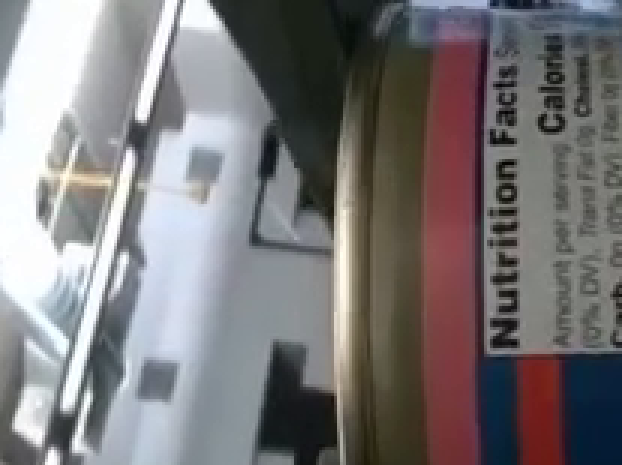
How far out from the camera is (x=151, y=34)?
4.110m

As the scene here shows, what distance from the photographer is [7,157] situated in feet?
11.106

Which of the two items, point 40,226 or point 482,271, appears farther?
point 40,226

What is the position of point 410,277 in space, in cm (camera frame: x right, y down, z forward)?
(0.9, 0.4, 8.3)

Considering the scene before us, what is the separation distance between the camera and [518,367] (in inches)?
3.10

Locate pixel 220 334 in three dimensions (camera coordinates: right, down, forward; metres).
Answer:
(-0.333, 0.402, 3.884)

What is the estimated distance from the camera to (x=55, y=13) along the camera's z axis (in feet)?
11.906

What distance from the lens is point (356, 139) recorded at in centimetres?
9.2

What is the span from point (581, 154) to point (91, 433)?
394.0cm

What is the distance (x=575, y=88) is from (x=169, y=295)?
153.29 inches

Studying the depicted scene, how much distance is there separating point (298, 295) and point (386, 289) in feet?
12.477

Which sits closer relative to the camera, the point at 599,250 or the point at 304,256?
the point at 599,250

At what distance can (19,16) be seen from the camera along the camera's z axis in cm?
341.3

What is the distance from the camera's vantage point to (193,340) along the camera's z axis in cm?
389.2

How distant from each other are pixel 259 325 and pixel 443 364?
3.814 meters

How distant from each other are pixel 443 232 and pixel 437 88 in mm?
16

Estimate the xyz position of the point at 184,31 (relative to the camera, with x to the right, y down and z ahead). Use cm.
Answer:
(-47.6, -79.1, 414.4)

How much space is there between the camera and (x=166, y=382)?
152.35 inches

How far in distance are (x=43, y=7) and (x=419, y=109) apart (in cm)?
361.9

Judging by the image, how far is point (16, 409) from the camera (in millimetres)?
3917

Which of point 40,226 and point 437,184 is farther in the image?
point 40,226
